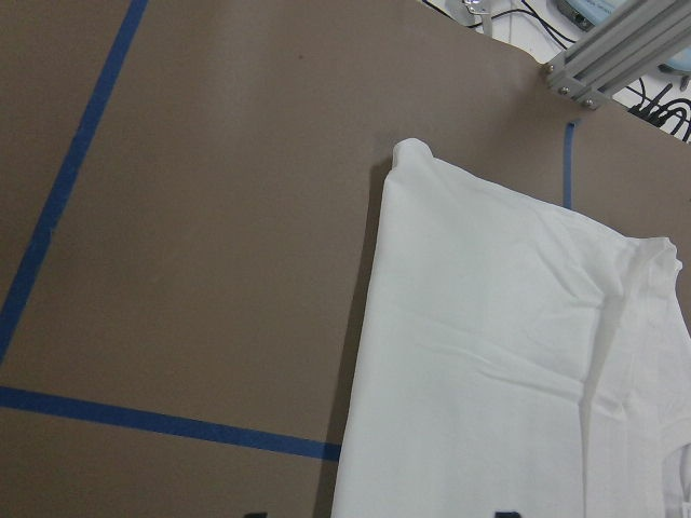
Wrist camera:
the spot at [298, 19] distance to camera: 404 millimetres
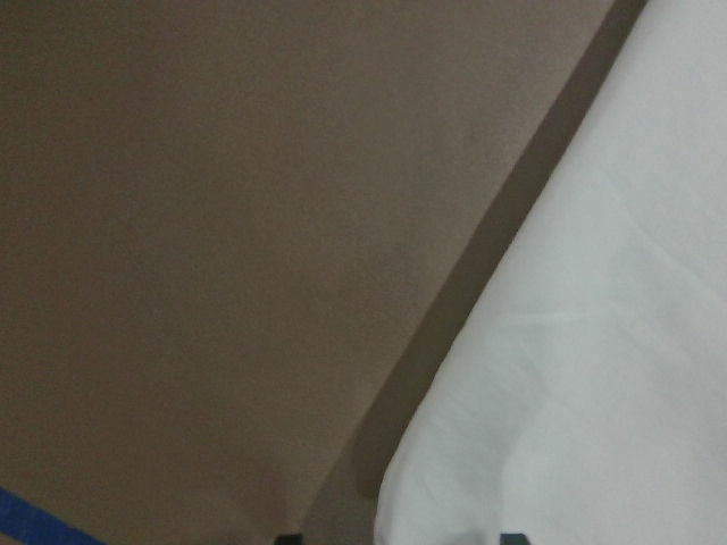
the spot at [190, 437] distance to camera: 155 millimetres
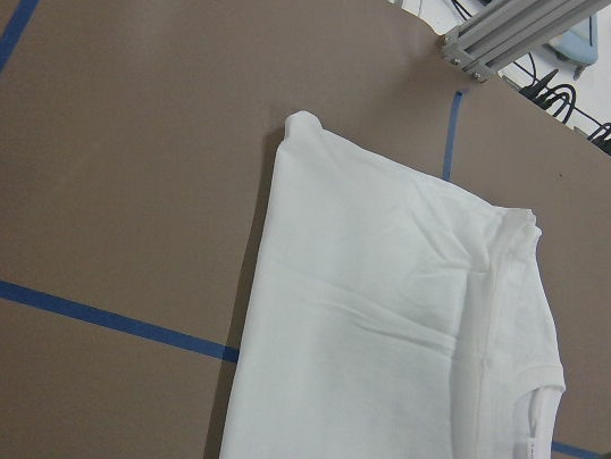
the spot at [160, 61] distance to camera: 413 millimetres
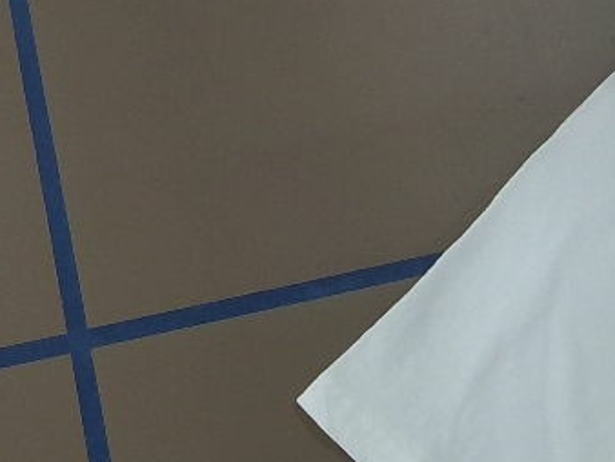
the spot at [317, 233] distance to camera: 435 millimetres
